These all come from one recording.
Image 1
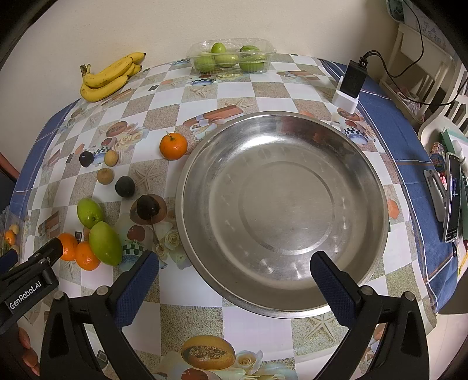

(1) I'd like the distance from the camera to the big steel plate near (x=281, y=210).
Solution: 19.3 centimetres
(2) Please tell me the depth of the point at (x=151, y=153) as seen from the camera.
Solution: 23.7 centimetres
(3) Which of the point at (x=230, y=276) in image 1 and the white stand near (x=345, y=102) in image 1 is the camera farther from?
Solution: The white stand near (x=345, y=102) in image 1
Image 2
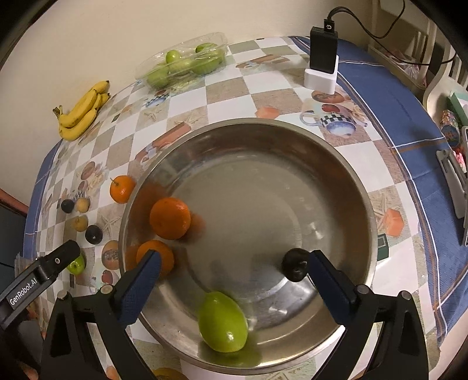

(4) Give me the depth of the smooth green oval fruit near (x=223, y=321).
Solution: 11.0 centimetres
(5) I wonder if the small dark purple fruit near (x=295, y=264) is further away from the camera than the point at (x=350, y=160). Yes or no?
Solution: No
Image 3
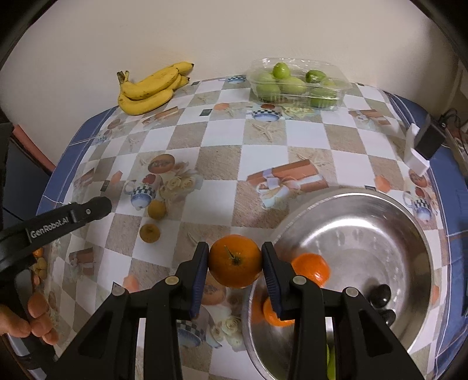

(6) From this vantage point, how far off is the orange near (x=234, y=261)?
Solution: 11.0 centimetres
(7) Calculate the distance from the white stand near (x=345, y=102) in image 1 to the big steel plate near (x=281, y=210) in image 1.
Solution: 25.8 centimetres
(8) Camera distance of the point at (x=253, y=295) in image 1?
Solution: 13.9 centimetres
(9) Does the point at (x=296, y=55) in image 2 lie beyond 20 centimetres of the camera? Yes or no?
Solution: Yes
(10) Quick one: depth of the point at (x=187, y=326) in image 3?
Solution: 16.2 centimetres
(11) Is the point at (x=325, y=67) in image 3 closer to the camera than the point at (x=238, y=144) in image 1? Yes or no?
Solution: No
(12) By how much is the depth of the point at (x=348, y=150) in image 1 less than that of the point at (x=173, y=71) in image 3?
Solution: 13.4 centimetres
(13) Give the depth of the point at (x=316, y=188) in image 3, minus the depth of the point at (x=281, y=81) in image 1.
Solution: -9.2 centimetres
